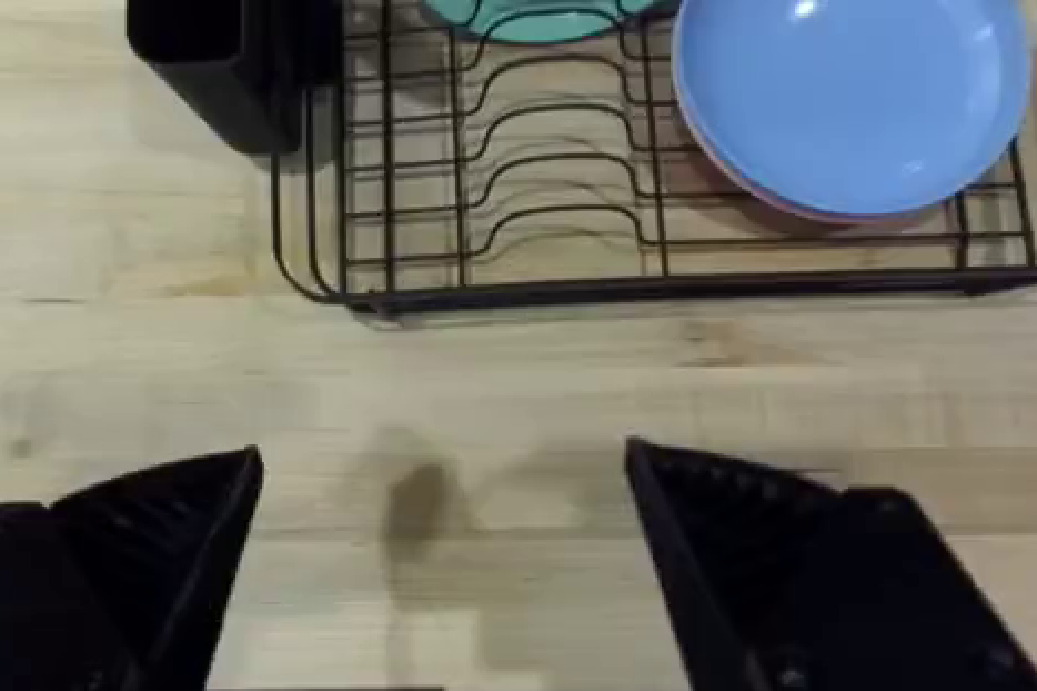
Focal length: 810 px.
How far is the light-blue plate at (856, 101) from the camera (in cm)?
40.0
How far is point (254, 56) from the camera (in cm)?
35.5
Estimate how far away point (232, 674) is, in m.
0.43
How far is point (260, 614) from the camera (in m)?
0.43
